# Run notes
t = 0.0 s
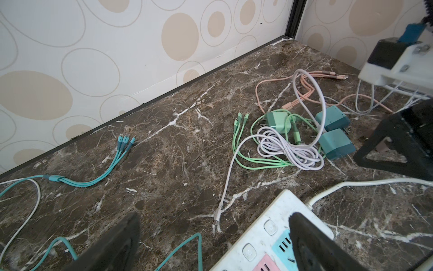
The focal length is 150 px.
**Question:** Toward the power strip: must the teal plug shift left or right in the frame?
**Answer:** left

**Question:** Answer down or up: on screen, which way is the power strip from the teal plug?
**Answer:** down

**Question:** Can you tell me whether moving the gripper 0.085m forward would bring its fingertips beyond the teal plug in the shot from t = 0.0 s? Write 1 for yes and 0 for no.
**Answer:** 0

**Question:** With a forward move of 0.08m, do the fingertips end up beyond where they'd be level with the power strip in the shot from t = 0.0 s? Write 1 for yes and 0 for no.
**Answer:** 1

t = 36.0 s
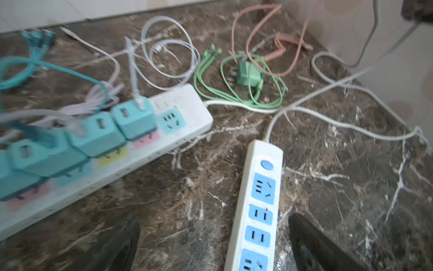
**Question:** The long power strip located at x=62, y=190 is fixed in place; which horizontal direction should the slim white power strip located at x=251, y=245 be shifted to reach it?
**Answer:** left

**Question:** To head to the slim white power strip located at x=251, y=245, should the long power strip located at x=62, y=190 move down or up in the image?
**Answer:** down

